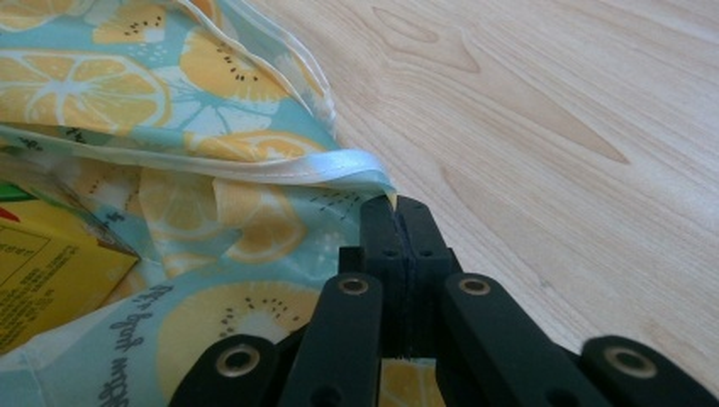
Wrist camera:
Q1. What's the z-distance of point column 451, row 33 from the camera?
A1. Looks like 0.173 m.

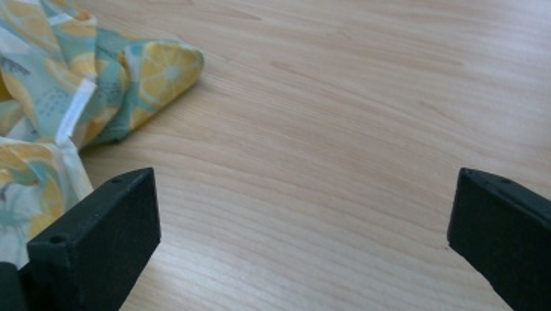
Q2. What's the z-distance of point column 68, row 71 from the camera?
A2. Looks like 0.193 m.

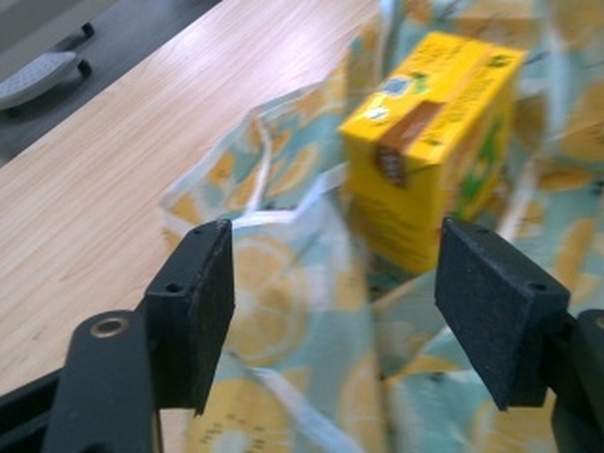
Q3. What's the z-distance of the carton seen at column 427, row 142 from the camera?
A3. Looks like 0.135 m.

